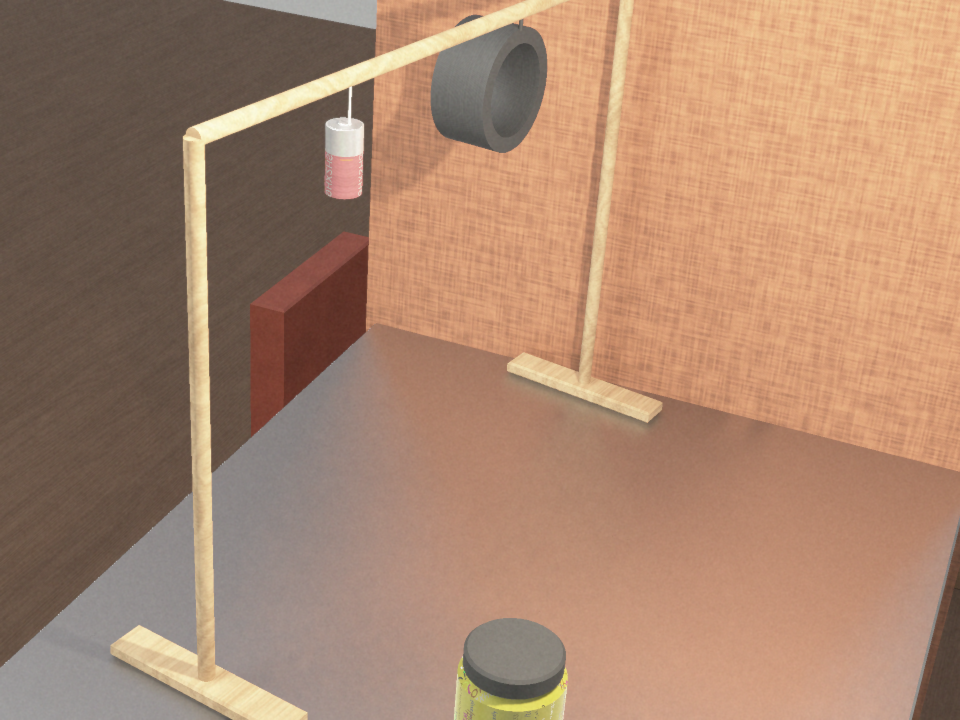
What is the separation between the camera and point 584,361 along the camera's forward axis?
1.51 m

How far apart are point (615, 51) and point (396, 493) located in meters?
0.43

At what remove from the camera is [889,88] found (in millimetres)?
1318

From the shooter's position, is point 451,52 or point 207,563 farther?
point 451,52

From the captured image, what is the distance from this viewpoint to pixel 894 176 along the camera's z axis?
1.35 metres

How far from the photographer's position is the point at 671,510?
135.5 cm

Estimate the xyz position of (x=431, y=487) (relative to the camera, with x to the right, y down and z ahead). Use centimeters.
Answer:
(-4.3, 11.3, 136.2)

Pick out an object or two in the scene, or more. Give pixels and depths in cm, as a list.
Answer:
- battery (344,158): 104.4 cm

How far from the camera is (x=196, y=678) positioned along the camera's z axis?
1.10m

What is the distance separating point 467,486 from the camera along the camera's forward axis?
53.83 inches

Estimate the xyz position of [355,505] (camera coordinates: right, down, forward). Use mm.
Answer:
(-107, 125, 1330)

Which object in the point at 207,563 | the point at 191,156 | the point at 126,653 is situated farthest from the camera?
the point at 126,653

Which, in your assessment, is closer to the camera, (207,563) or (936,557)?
(207,563)

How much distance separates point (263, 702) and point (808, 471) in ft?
1.92

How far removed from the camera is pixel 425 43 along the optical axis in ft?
3.56

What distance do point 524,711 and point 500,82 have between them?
0.56 metres

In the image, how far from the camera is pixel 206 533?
104.1 centimetres

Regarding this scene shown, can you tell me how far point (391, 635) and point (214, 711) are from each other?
0.503 feet
